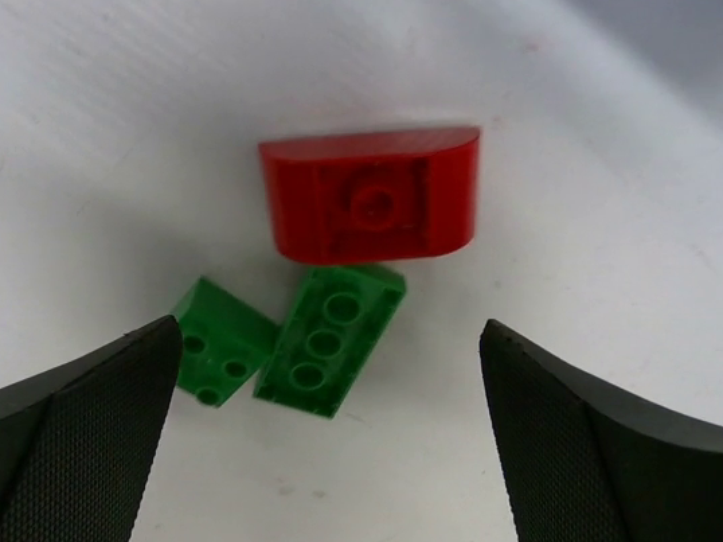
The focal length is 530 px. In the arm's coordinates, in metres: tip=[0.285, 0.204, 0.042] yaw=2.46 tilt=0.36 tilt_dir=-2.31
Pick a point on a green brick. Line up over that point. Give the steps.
Green brick: at (343, 311)
Where the gripper would land: (330, 287)
Gap right in the picture ≈ 0.004 m
Gap up in the picture ≈ -0.010 m
Picture right, in the arm's axes = (cos(yaw), sin(yaw)) = (cos(2.46), sin(2.46)) = (-0.777, 0.630)
Picture up, in the arm's axes = (-sin(yaw), cos(yaw)) = (-0.630, -0.777)
Move = gap right * picture right + gap up * picture up = 0.004 * (-0.777, 0.630) + (-0.010) * (-0.630, -0.777) = (0.003, 0.010) m
New position = tip + move = (0.285, 0.204) + (0.003, 0.010) = (0.288, 0.214) m
Length of the move = sqrt(0.003^2 + 0.010^2) = 0.010 m
Lined up before the move (within 0.02 m)? 0.010 < 0.02, so yes
